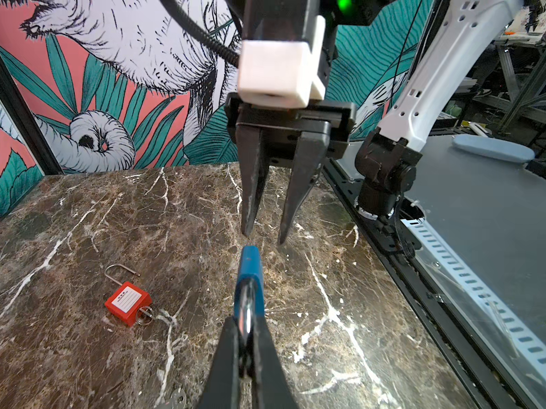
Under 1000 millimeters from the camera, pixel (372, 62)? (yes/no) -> Yes.
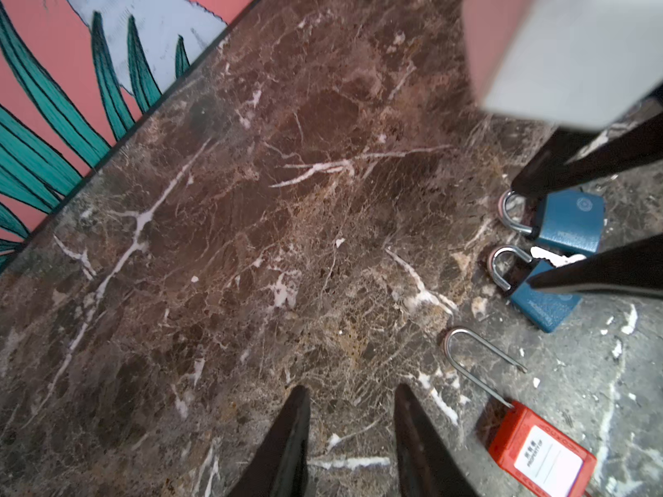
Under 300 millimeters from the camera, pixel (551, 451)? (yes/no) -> Yes.
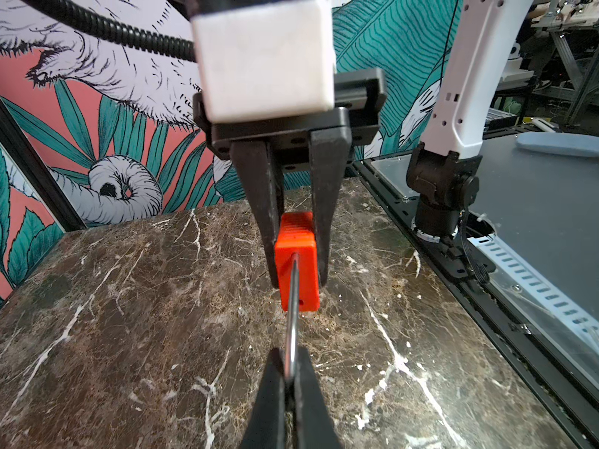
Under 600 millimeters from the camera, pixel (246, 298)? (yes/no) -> Yes.
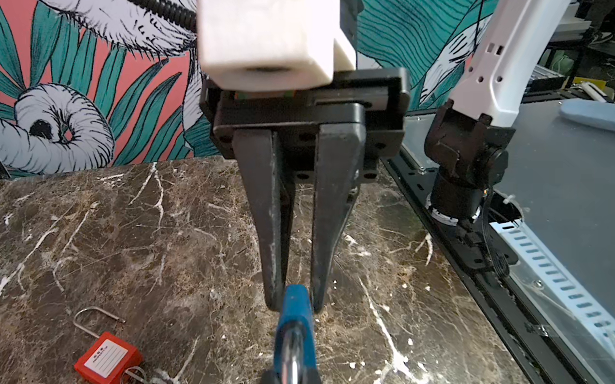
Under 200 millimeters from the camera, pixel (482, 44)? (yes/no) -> No.
